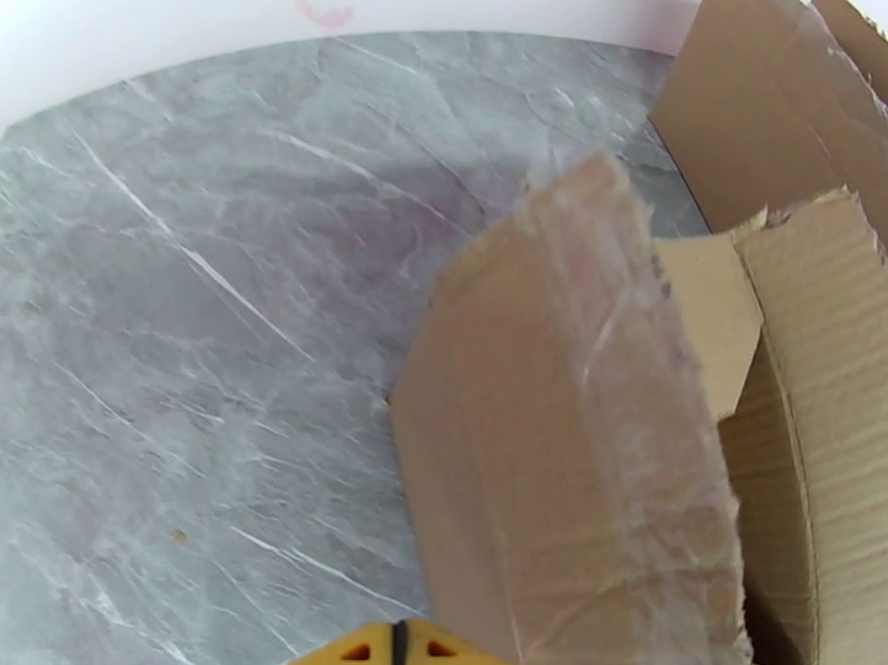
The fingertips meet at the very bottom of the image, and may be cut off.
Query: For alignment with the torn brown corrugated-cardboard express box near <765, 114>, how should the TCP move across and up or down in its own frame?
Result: Right 24.2 cm; up 13.5 cm.
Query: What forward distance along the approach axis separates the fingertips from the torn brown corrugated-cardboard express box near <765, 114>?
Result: 23.6 cm.
